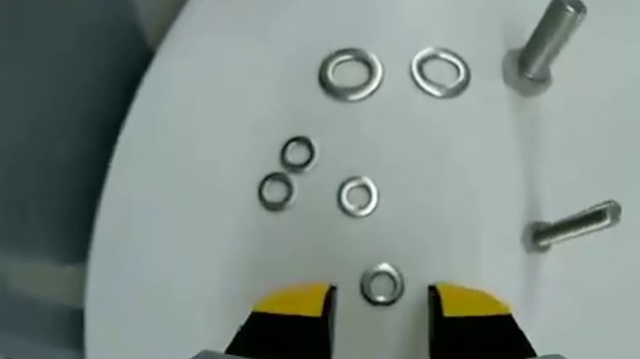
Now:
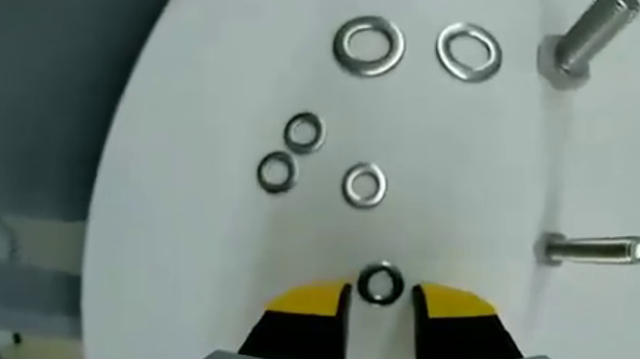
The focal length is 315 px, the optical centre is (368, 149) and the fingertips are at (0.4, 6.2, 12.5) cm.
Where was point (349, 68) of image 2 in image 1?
[334, 95]
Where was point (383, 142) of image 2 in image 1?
[371, 156]
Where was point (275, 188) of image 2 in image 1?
[276, 205]
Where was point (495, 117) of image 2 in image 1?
[471, 127]
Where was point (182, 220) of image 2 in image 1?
[188, 242]
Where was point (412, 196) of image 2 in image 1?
[402, 204]
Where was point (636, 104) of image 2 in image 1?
[601, 99]
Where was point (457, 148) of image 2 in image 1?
[438, 157]
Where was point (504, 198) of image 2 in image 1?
[487, 197]
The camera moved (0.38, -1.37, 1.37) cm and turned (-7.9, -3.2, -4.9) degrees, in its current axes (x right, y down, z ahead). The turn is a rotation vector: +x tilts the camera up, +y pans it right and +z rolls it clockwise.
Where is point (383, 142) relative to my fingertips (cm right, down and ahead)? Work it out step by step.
In image 1: (371, 156)
Lens distortion: small
Corrected for the turn = (371, 156) rotated by (7.9, 3.2, 4.9) degrees = (390, 113)
Disparity in y = 113 - 142 = -29 px
Pixels from centre = 113 - 149 = -36 px
Depth = (focal length · move down - pixels from centre · move ahead) / disparity = (315 · (-1.37) - (-36) · 1.37) / (-29) = (-431.55 - (-49.32)) / (-29) = -382.23 / (-29) = 13.2 cm
Right of the camera = (x - centre x) · depth / focal length = (383 - 368) · 13.2 / 315 = 0.6 cm
Down from the camera = (y - centre y) · depth / focal length = (142 - 149) · 13.2 / 315 = -0.3 cm
Offset = (right, down, depth) - fingertips = (0.6, -0.3, 13.2) - (0.4, 6.2, 12.5) = (0.2, -6.5, 0.7) cm
Is that point where the fingertips would close? no
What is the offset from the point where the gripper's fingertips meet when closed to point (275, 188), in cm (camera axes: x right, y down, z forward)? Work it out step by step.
In image 1: (276, 205)
Lens distortion: small
Corrected for the turn = (276, 205) rotated by (7.9, 3.2, 4.9) degrees = (293, 153)
Disparity in y = 153 - 188 = -35 px
Pixels from centre = 153 - 149 = 4 px
Depth = (focal length · move down - pixels from centre · move ahead) / disparity = (315 · (-1.37) - 4 · 1.37) / (-35) = (-431.55 - 5.48) / (-35) = -437.03 / (-35) = 12.5 cm
Right of the camera = (x - centre x) · depth / focal length = (275 - 368) · 12.5 / 315 = -3.7 cm
Down from the camera = (y - centre y) · depth / focal length = (188 - 149) · 12.5 / 315 = 1.5 cm
Offset = (right, down, depth) - fingertips = (-3.7, 1.5, 12.5) - (0.4, 6.2, 12.5) = (-4.1, -4.7, 0.0) cm
Is that point where the fingertips would close? no
